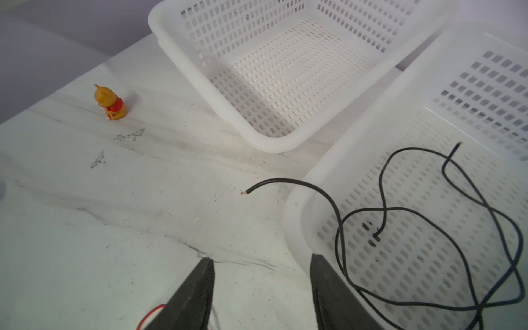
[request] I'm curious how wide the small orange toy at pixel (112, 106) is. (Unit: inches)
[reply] 1 inch
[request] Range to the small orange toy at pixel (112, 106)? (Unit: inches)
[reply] 11 inches
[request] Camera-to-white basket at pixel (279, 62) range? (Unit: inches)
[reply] 13 inches
